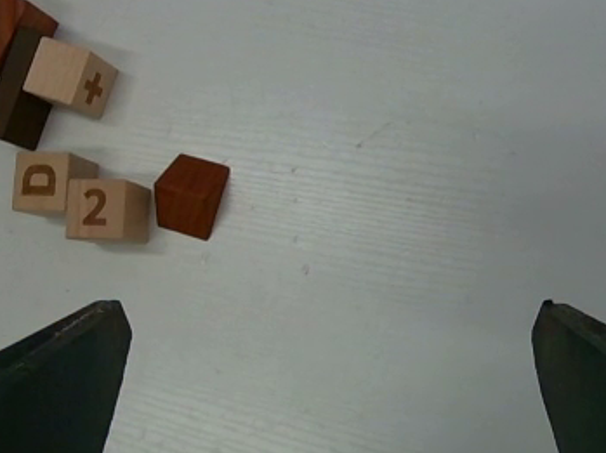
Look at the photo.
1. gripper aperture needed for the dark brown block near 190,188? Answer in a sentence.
My estimate is 33 mm.
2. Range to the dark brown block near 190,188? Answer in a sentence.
It's roughly 337 mm from the lens.
